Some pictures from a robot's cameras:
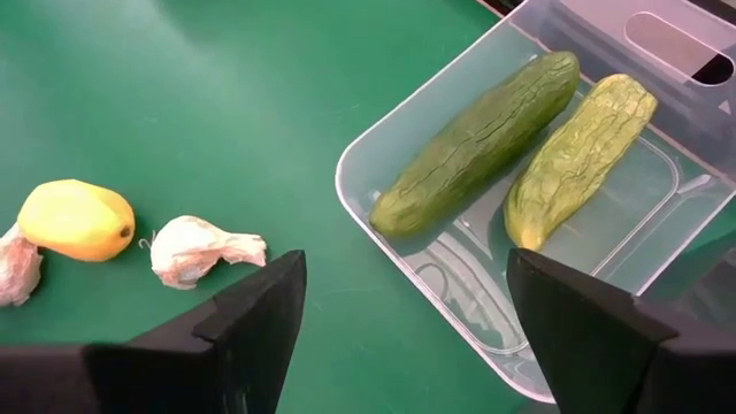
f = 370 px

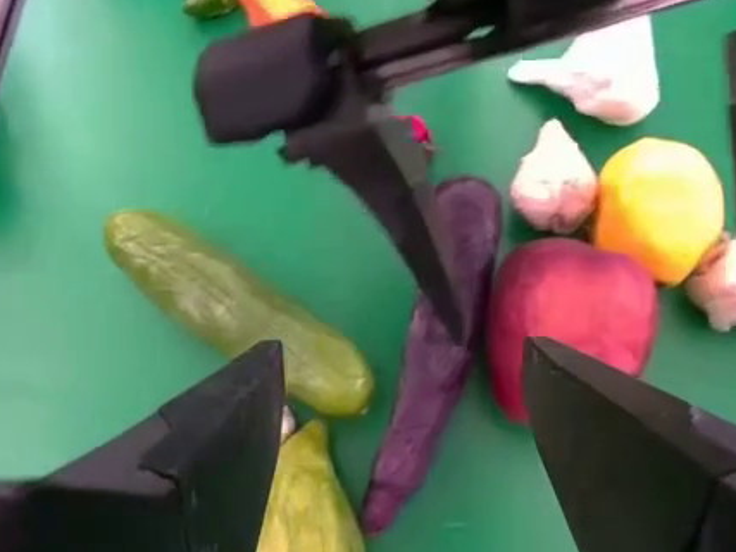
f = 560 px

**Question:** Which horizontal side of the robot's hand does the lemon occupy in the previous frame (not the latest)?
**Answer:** left

